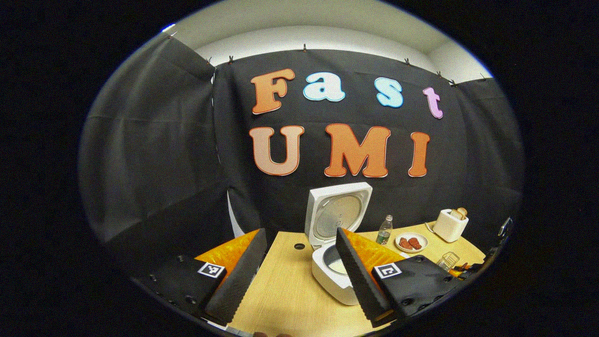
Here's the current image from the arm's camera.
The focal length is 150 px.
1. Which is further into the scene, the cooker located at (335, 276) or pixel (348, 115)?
Between pixel (348, 115) and the cooker located at (335, 276), the one that lies farther from the camera is pixel (348, 115).
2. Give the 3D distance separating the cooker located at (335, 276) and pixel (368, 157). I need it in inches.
The distance of the cooker located at (335, 276) from pixel (368, 157) is about 25.9 inches.
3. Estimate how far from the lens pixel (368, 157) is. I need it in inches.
From the viewpoint of this photo, pixel (368, 157) is 29.3 inches away.
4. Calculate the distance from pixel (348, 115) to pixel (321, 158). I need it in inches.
Pixel (321, 158) lies at a distance from pixel (348, 115) of about 12.2 inches.
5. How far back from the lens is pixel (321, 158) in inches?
The z-distance from the camera to pixel (321, 158) is 30.8 inches.
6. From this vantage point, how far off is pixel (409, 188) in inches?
The camera's distance to pixel (409, 188) comes out to 29.0 inches.
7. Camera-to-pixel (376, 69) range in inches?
From the viewpoint of this photo, pixel (376, 69) is 25.5 inches away.
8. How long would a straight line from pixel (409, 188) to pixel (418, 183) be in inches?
Taking depth into account, pixel (409, 188) and pixel (418, 183) are 3.0 inches apart.
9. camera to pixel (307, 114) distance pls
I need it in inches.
In camera coordinates, pixel (307, 114) has a depth of 29.8 inches.
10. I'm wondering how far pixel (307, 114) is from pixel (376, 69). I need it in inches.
The distance from pixel (376, 69) to pixel (307, 114) is 23.7 inches.
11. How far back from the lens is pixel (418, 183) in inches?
The estimated depth of pixel (418, 183) from the camera is 28.4 inches.
